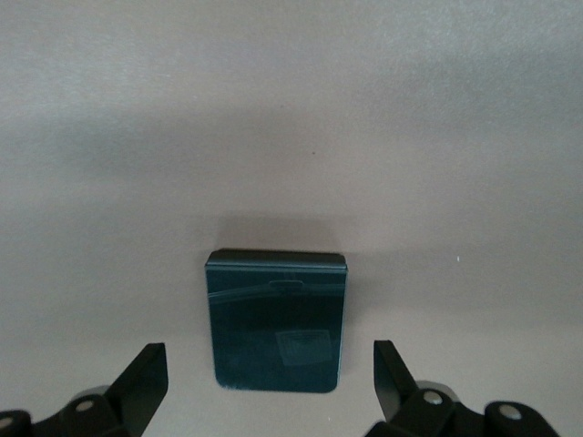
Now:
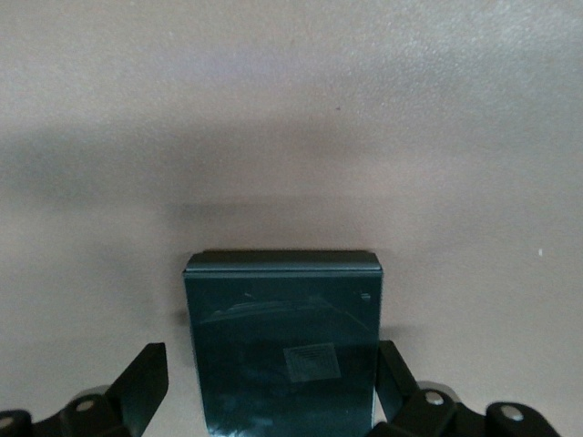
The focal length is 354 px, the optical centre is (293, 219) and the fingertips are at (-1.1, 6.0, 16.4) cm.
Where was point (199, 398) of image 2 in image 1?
[210, 357]
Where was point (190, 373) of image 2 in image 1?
[202, 341]
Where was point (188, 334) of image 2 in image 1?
[205, 311]
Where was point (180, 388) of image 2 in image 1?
[193, 352]
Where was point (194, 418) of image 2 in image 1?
[203, 375]
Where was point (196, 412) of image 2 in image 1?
[206, 370]
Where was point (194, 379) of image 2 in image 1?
[204, 345]
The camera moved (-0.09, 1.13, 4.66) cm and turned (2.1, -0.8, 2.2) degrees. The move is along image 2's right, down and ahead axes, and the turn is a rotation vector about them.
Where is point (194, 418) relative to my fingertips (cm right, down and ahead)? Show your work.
Match in image 1: (203, 375)
Lens distortion: small
With the camera's turn undone = (203, 375) rotated by (-2.1, 0.8, -2.2) degrees = (213, 394)
Parallax in y = 394 − 418 = -24 px
Pixels from centre = 394 − 219 = 175 px
Depth = (focal length × move down − pixels from centre × move ahead) / parallax = (354 × 1.13 − 175 × 4.66) / (-24) = (400.02 − 815.5) / (-24) = -415.48 / (-24) = 17.3 cm
Right of the camera = (x − centre x) × depth / focal length = (194 − 293) × 17.3 / 354 = -4.8 cm
Down from the camera = (y − centre y) × depth / focal length = (418 − 219) × 17.3 / 354 = 9.7 cm
From the fingertips = (right, down, depth) − fingertips = (-4.8, 9.7, 17.3) − (-1.1, 6.0, 16.4) = (-3.7, 3.7, 0.9) cm
Between the fingers? no
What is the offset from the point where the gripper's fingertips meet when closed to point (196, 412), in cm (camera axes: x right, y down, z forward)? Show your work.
Match in image 1: (206, 370)
Lens distortion: small
With the camera's turn undone = (206, 370) rotated by (-2.1, 0.8, -2.2) degrees = (216, 388)
Parallax in y = 388 − 412 = -24 px
Pixels from centre = 388 − 219 = 169 px
Depth = (focal length × move down − pixels from centre × move ahead) / parallax = (354 × 1.13 − 169 × 4.66) / (-24) = (400.02 − 787.54) / (-24) = -387.52 / (-24) = 16.1 cm
Right of the camera = (x − centre x) × depth / focal length = (196 − 293) × 16.1 / 354 = -4.4 cm
Down from the camera = (y − centre y) × depth / focal length = (412 − 219) × 16.1 / 354 = 8.8 cm
From the fingertips = (right, down, depth) − fingertips = (-4.4, 8.8, 16.1) − (-1.1, 6.0, 16.4) = (-3.3, 2.8, -0.3) cm
Between the fingers? no
